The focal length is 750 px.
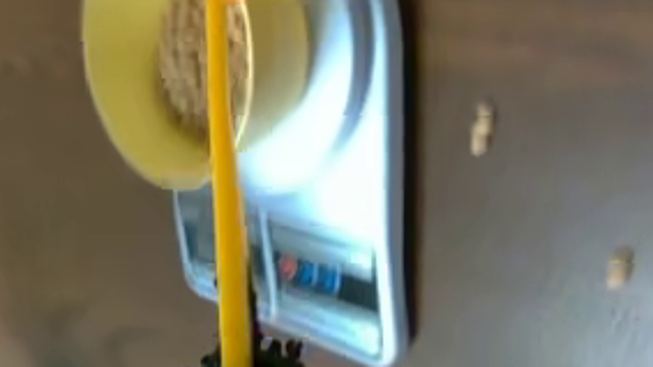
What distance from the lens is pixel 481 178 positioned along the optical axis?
31.7 centimetres

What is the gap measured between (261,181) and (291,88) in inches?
2.45

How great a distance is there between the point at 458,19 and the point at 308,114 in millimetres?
72

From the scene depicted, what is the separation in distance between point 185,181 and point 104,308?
0.273 metres

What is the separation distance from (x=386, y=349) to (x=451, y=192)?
7.9 cm

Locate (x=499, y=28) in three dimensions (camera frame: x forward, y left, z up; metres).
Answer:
(0.298, -0.066, 0.060)

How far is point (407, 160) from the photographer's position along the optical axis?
0.340 metres

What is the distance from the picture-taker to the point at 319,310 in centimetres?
37.2

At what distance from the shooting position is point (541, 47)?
0.946 feet

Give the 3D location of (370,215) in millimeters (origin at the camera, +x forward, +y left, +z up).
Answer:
(331, -18, -14)

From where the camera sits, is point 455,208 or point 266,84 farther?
point 455,208

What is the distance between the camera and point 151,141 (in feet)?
1.137

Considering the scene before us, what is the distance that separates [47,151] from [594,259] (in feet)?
1.399

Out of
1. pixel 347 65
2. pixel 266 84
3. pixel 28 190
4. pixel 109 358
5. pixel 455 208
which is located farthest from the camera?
pixel 28 190

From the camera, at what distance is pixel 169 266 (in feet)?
1.582

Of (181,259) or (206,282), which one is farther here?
(181,259)

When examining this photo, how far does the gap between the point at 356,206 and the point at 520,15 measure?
0.343ft

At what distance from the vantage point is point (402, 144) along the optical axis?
328mm

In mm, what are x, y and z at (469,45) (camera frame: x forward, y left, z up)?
(308, -56, 56)

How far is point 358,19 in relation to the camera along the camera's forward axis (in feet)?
0.994

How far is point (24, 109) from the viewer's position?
1.925 feet

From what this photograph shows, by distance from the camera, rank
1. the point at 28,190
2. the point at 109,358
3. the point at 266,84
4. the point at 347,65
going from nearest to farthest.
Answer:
1. the point at 266,84
2. the point at 347,65
3. the point at 109,358
4. the point at 28,190
